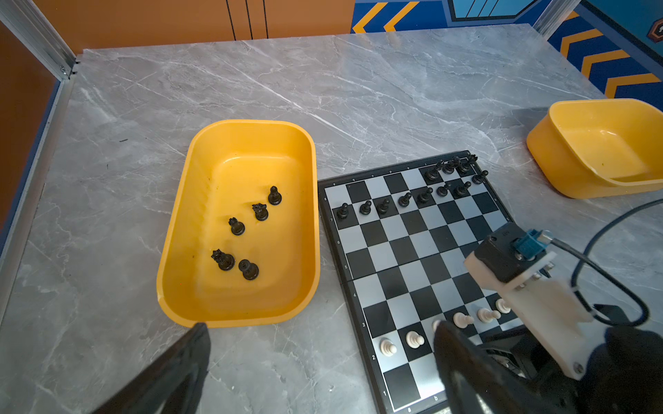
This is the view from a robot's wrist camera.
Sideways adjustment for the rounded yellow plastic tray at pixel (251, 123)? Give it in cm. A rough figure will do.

Left 10 cm

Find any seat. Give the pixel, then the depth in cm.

Seat not found

